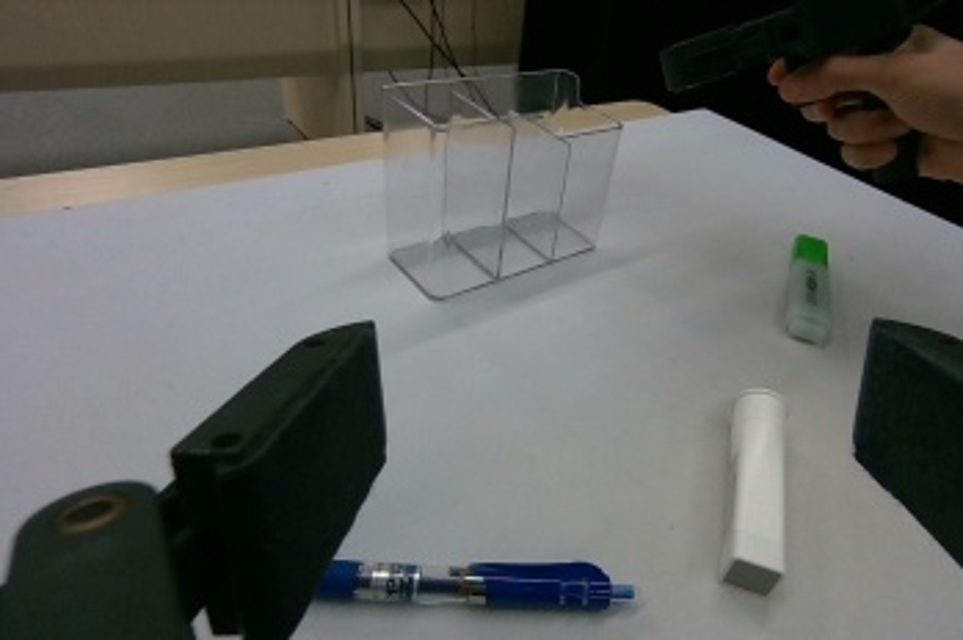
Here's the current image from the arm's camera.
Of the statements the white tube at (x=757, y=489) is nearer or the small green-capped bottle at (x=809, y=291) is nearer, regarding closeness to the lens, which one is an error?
the small green-capped bottle is nearer

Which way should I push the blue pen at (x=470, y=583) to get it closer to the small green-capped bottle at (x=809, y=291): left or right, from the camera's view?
right

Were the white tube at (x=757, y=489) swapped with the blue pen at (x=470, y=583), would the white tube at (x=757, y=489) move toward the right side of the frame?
no

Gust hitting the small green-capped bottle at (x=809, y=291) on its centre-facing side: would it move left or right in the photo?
right

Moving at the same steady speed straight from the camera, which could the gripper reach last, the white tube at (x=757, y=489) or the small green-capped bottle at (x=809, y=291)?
the small green-capped bottle

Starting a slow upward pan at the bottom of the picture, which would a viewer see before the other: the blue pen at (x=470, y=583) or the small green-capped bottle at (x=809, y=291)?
the blue pen

